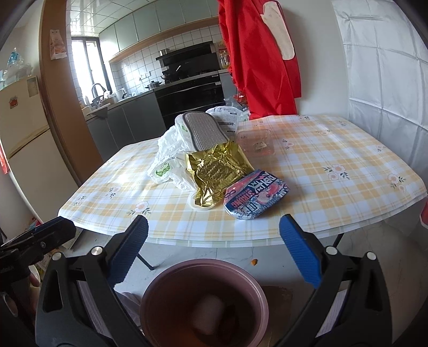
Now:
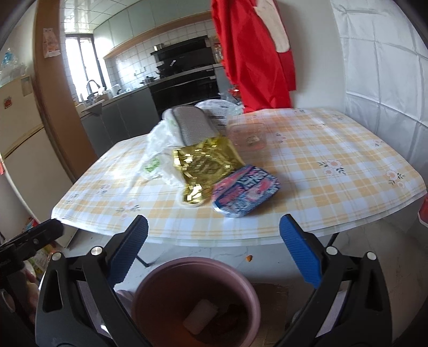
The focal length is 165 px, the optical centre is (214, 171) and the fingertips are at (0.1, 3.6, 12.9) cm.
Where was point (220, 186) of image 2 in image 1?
[231, 190]
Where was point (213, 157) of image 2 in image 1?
[224, 162]
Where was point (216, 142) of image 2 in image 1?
[226, 148]
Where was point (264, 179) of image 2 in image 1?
[273, 183]
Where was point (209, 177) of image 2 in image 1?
[220, 181]
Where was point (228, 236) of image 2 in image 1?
[240, 237]
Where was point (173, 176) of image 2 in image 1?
[184, 180]
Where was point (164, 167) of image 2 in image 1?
[176, 171]
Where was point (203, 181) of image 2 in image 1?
[214, 185]
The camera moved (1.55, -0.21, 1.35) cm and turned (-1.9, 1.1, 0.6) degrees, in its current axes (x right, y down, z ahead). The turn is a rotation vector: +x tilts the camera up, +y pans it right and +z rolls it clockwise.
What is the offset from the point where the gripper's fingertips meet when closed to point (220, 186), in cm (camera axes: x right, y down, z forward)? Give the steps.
Match in image 1: (231, 190)
Lens distortion: small
Without the rotation = (231, 190) rotated by (1.9, -1.1, -0.6) degrees = (228, 184)
Shift in x = 228 - 220 = 8 px, too small to triangulate
Estimated depth ≈ 29.5 cm
Right of the camera = (x - centre x) × depth / focal length = (220 - 214) × 29.5 / 165 = 1.1 cm
Down from the camera = (y - centre y) × depth / focal length = (186 - 171) × 29.5 / 165 = 2.7 cm
From the fingertips = (right, down, depth) - fingertips = (1.1, 2.7, 29.5) - (0.1, 3.6, 12.9) = (1.0, -0.9, 16.6) cm
Between the fingers? no
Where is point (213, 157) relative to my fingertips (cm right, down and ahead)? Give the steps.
Match in image 1: (224, 162)
Lens distortion: small
Without the rotation = (224, 162) rotated by (1.9, -1.1, -0.6) degrees = (221, 156)
Shift in x = 221 - 213 = 8 px, too small to triangulate
Estimated depth ≈ 31.2 cm
Right of the camera = (x - centre x) × depth / focal length = (213 - 214) × 31.2 / 165 = -0.2 cm
Down from the camera = (y - centre y) × depth / focal length = (157 - 171) × 31.2 / 165 = -2.6 cm
From the fingertips = (right, down, depth) - fingertips = (-0.2, -2.6, 31.2) - (0.1, 3.6, 12.9) = (-0.3, -6.2, 18.3) cm
Between the fingers? no
